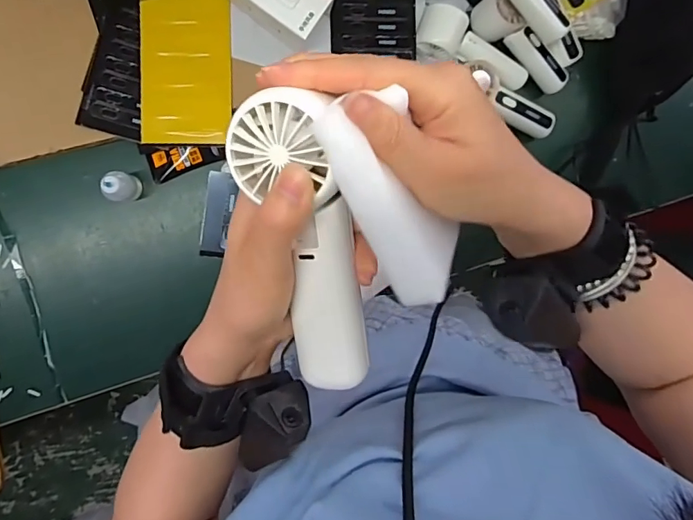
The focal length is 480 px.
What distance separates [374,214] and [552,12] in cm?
51.5

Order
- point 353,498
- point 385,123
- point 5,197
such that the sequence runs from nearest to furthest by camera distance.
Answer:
1. point 385,123
2. point 353,498
3. point 5,197

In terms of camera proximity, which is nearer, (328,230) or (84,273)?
(328,230)

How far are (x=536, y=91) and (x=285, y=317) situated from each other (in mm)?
575

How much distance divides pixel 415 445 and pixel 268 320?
0.124 meters

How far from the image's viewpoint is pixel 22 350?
0.579 m

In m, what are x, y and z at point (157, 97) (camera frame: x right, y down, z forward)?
(-0.230, -0.197, 0.546)

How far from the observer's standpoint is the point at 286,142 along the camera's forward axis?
19.8 cm

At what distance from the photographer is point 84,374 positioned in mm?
597

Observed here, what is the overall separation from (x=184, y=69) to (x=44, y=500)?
1.252m

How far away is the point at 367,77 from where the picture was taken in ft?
0.637

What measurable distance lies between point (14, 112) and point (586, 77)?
74.6cm

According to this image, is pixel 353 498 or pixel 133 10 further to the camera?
pixel 133 10

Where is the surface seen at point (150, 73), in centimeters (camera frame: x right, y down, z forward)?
(-23.8, -22.7, 54.3)

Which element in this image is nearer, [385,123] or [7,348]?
[385,123]

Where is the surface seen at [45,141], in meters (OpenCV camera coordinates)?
(-0.359, -0.141, 0.529)

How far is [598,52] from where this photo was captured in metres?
0.671

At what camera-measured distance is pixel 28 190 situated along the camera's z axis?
55.7 centimetres

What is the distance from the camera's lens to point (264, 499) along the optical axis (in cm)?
27.2

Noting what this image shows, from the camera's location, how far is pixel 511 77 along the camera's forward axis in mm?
631

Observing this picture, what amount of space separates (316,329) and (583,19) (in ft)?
2.069

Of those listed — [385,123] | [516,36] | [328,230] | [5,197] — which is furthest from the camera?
[516,36]

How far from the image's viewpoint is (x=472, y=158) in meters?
0.205
